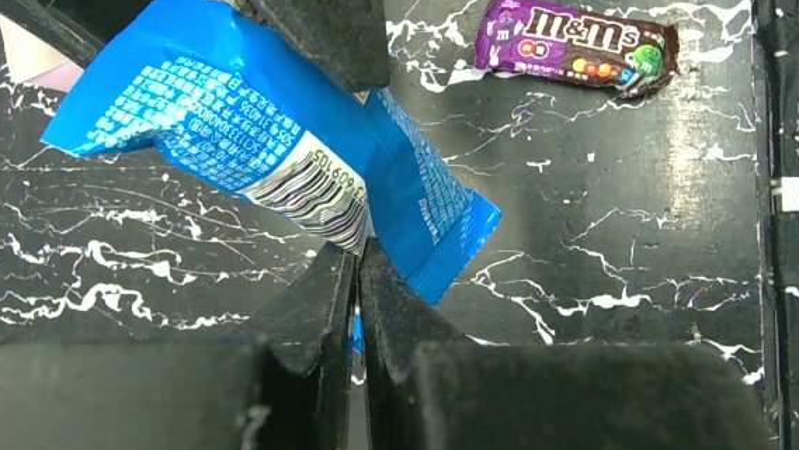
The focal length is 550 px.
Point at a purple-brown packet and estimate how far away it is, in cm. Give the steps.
Pixel: (530, 35)
Endpoints: (480, 27), (676, 68)
Apparent span = sqrt((676 - 480)^2 + (68 - 27)^2) = 200 px
True span: about 12.9 cm
Depth = focal length * true span / apparent span = 550 * 12.9 / 200 = 35.5 cm
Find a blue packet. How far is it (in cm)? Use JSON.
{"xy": [198, 83], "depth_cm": 9.5}
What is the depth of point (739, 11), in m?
0.348
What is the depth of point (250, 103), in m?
0.099
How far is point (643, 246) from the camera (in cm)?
35.9
